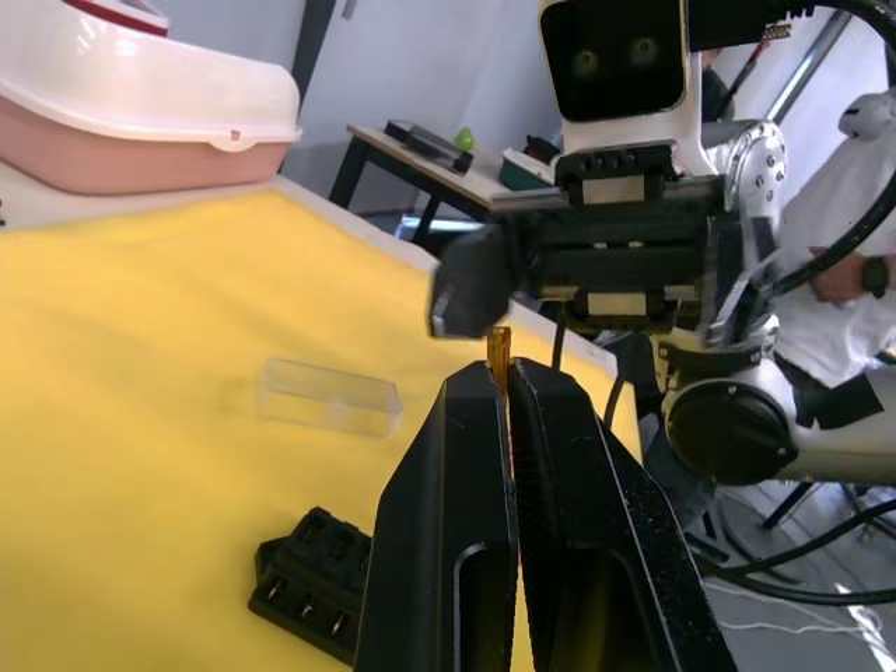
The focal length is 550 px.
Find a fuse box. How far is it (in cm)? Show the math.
Position in the image: (310, 567)
Edges: (300, 637), (319, 509)
Apparent span = sqrt((319 - 300)^2 + (637 - 509)^2) = 129 px
Physical span ≈ 5.2 cm
Depth = focal length * physical span / apparent span = 550 * 5.2 / 129 = 22.2 cm
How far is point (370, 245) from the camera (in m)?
0.704
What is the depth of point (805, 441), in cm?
32.6
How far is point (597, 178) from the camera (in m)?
0.171
